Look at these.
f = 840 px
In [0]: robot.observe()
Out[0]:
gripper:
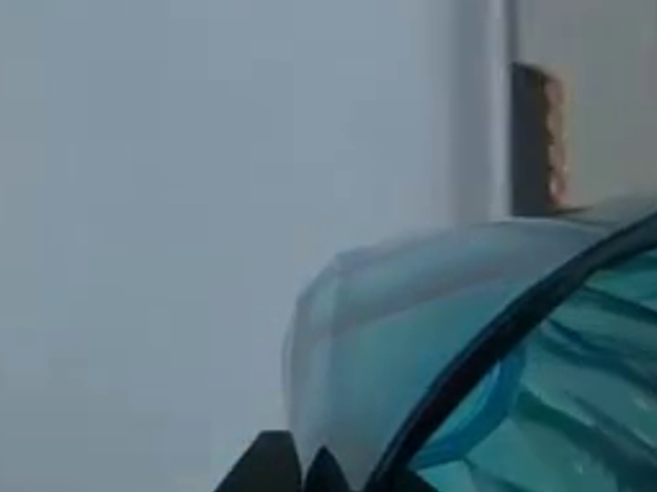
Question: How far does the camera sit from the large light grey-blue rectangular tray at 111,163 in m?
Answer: 0.368

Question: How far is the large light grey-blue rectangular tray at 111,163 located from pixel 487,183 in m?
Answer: 0.189

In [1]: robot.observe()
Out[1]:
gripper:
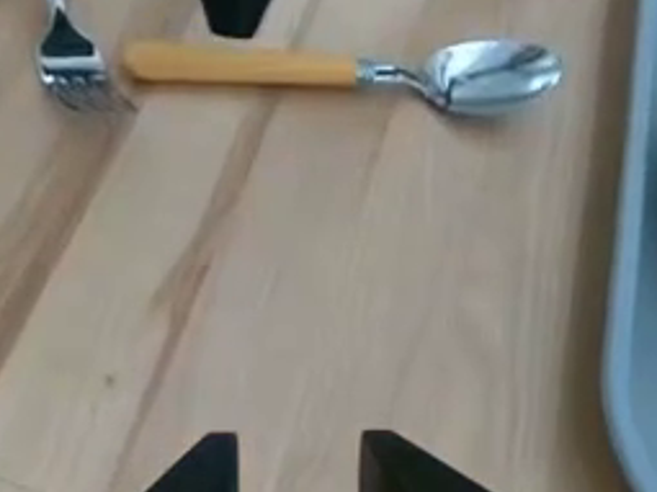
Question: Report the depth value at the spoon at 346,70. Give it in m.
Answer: 0.351

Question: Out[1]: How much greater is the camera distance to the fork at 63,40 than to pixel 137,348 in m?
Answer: 0.051

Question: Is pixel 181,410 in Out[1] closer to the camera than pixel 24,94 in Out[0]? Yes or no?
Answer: yes

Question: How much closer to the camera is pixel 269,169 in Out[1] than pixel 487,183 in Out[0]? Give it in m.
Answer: 0.122

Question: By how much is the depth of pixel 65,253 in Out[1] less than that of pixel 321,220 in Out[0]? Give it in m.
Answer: 0.144

